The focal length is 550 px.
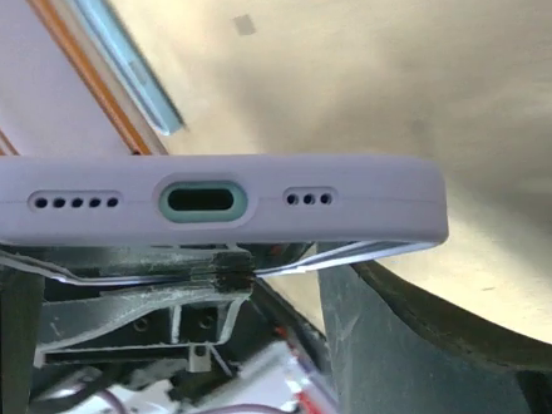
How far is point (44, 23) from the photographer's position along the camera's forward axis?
691mm

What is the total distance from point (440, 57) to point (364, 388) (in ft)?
0.213

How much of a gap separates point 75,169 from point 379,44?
2.78 inches

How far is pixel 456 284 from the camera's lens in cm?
16.9

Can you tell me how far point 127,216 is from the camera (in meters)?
0.086

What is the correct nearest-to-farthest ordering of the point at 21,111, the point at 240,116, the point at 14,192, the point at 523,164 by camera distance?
1. the point at 14,192
2. the point at 523,164
3. the point at 240,116
4. the point at 21,111

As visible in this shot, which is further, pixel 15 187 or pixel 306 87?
pixel 306 87

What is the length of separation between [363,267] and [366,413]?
29 mm

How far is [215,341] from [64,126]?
1.917 feet

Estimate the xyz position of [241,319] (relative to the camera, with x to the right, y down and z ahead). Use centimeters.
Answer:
(-3.8, 11.8, 58.1)

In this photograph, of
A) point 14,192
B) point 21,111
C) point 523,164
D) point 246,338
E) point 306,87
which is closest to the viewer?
point 14,192

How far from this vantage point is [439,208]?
93mm

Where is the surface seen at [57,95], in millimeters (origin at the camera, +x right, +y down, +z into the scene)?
(-307, -156, 724)

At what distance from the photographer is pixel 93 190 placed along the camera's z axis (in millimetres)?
85

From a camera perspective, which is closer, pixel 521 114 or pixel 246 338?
pixel 521 114

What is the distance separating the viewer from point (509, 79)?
96 mm

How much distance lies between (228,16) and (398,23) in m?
0.083

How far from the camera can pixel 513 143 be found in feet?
0.350

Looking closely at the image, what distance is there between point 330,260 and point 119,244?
4.8 cm

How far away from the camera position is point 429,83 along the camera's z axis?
0.115 meters

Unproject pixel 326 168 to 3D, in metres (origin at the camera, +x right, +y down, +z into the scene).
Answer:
(0.008, -0.006, 0.090)

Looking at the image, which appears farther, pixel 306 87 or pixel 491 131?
pixel 306 87

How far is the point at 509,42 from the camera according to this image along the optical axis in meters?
0.091
